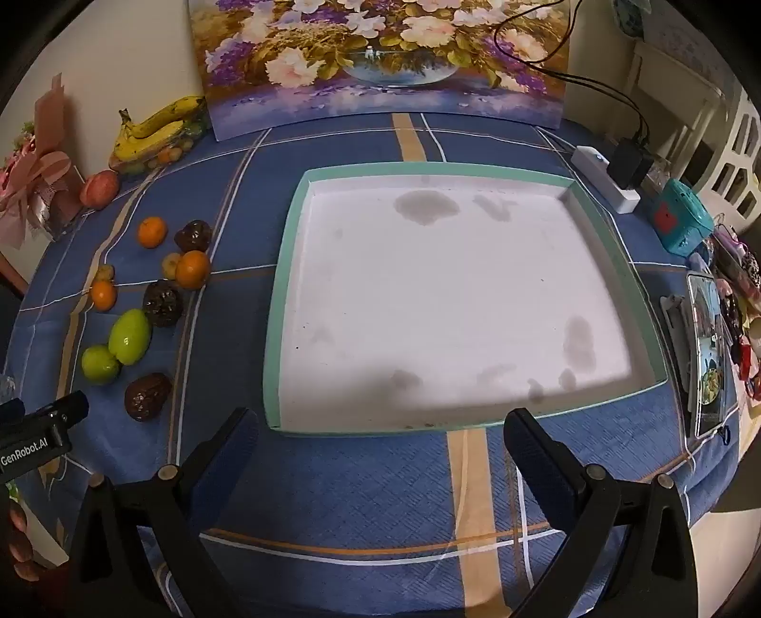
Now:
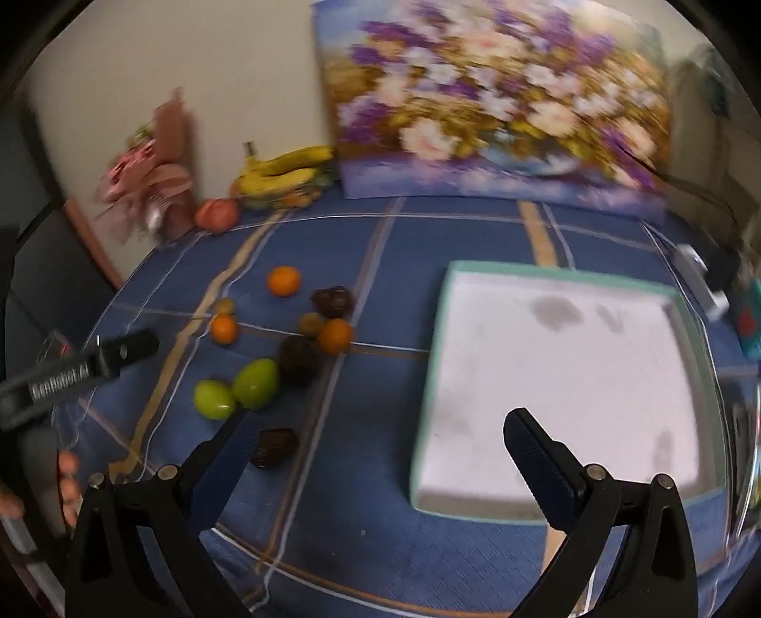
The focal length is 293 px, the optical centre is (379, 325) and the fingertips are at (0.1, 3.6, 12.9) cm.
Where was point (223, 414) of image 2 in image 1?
[107, 376]
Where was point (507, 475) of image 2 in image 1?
[383, 380]
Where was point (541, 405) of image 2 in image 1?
[419, 305]
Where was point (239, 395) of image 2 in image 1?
[115, 353]
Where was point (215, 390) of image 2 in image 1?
[96, 354]
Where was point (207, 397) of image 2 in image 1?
[91, 363]
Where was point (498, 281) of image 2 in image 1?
[358, 184]
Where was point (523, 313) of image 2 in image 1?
[387, 212]
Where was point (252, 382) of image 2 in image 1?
[124, 337]
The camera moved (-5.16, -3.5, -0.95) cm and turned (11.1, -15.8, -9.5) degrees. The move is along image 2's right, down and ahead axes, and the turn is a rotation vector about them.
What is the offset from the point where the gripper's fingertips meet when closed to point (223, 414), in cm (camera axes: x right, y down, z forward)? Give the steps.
Same point in image 1: (107, 376)
Lens distortion: too large to triangulate
Estimated depth ≈ 23.3 cm
Right of the camera ≈ -14.3 cm
Down from the camera ≈ 8.2 cm
From the fingertips = (right, down, depth) - fingertips = (-14.3, 8.2, 23.3) - (0.1, 3.6, 12.9) = (-14.4, 4.6, 10.4) cm
Between the fingers? no
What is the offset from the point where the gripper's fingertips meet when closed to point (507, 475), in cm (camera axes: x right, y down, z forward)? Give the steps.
Same point in image 1: (383, 380)
Lens distortion: too large to triangulate
Estimated depth ≈ 18.0 cm
Right of the camera ≈ 9.5 cm
Down from the camera ≈ 11.0 cm
From the fingertips = (right, down, depth) - fingertips = (9.5, 11.0, 18.0) - (0.1, 3.6, 12.9) = (9.4, 7.4, 5.1) cm
Between the fingers? no
